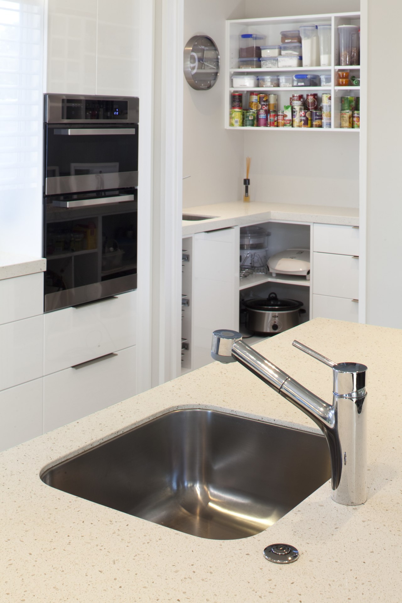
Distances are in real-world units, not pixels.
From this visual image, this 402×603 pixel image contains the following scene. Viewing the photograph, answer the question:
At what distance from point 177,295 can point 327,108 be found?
1.88 metres

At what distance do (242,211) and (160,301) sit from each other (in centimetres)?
126

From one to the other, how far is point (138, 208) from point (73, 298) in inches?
22.4

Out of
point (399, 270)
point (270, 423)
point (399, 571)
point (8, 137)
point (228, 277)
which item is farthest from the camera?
point (228, 277)

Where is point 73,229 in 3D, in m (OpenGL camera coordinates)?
(-0.52, 0.30, -2.73)

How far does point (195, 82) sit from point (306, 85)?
0.73 metres

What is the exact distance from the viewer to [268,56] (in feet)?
14.6

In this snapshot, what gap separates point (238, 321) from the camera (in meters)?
4.07

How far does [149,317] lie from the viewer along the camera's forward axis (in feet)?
10.5

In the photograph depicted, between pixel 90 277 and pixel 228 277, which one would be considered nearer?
pixel 90 277

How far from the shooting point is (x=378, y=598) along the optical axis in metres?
0.72

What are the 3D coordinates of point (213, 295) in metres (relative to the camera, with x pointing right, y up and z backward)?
(0.07, 0.04, -3.83)

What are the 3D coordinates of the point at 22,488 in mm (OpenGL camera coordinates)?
(-258, -270, -960)

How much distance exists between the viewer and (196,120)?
4438mm

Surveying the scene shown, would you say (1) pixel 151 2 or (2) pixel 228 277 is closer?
(1) pixel 151 2

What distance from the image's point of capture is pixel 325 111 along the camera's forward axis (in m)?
4.34

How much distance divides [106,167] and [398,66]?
1.30 metres

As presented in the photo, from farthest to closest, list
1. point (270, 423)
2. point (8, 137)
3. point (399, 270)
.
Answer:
point (399, 270) → point (8, 137) → point (270, 423)

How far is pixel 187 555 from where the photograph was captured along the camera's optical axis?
80cm

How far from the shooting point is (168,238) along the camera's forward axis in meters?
3.18

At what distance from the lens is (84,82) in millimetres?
2668

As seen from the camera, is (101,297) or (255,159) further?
(255,159)

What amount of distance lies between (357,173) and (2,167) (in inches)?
110
